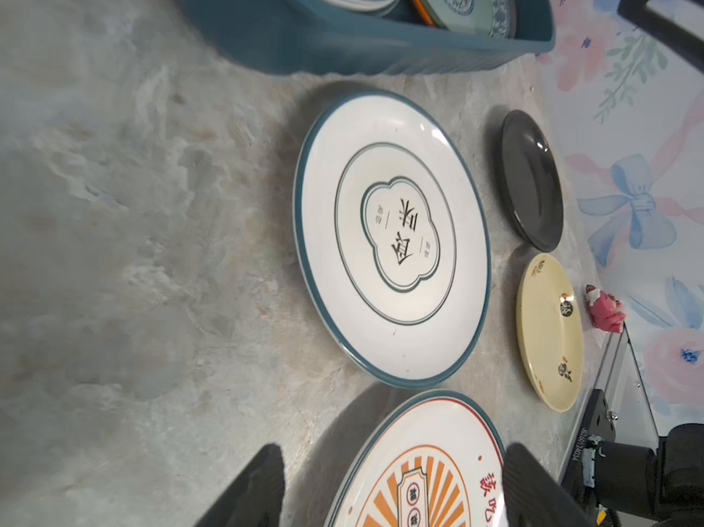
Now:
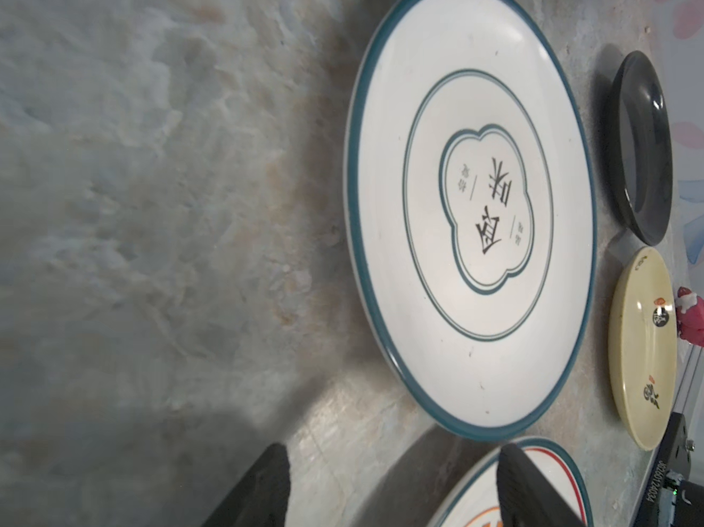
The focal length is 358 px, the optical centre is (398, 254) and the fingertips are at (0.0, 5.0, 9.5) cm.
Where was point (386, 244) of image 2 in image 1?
[325, 261]
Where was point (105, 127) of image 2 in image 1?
[155, 205]
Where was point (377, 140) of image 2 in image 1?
[314, 195]
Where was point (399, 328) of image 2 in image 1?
[340, 317]
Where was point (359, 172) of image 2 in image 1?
[302, 216]
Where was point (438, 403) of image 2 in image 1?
[372, 364]
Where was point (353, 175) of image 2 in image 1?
[299, 218]
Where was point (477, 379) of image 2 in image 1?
[400, 350]
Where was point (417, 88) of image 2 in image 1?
[340, 159]
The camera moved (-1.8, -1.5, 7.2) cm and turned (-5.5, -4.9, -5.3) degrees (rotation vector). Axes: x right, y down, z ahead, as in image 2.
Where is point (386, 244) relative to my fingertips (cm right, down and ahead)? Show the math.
Match in image 1: (325, 261)
Lens distortion: small
With the camera's turn undone = (325, 261) rotated by (5.5, 4.9, 5.3) degrees = (357, 221)
Shift in x = 357 - 386 = -29 px
Pixels from centre = 357 - 398 = -41 px
Depth = (focal length * move right - pixels from centre * move ahead) / shift = (358 * (-1.8) - (-41) * 7.2) / (-29) = (-644.4 - (-295.2)) / (-29) = -349.2 / (-29) = 12.0 cm
Right of the camera = (x - centre x) * depth / focal length = (386 - 398) * 12.0 / 358 = -0.4 cm
Down from the camera = (y - centre y) * depth / focal length = (244 - 254) * 12.0 / 358 = -0.3 cm
Offset = (right, down, depth) - fingertips = (-0.4, -0.3, 12.0) - (0.0, 5.0, 9.5) = (-0.4, -5.3, 2.5) cm
If I closed now, would that point be between the fingertips? no
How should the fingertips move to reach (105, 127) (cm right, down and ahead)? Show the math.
Match in image 1: (155, 205)
Lens distortion: small
With the camera's turn undone = (155, 205) rotated by (5.5, 4.9, 5.3) degrees = (200, 153)
Shift in x = 200 - 105 = 95 px
Pixels from centre = 200 - 398 = -198 px
Depth = (focal length * move right - pixels from centre * move ahead) / shift = (358 * (-1.8) - (-198) * 7.2) / 95 = (-644.4 - (-1425.6)) / 95 = 781.2 / 95 = 8.2 cm
Right of the camera = (x - centre x) * depth / focal length = (105 - 398) * 8.2 / 358 = -6.7 cm
Down from the camera = (y - centre y) * depth / focal length = (127 - 254) * 8.2 / 358 = -2.9 cm
Offset = (right, down, depth) - fingertips = (-6.7, -2.9, 8.2) - (0.0, 5.0, 9.5) = (-6.7, -7.9, -1.3) cm
If I closed now, would that point be between the fingertips? no
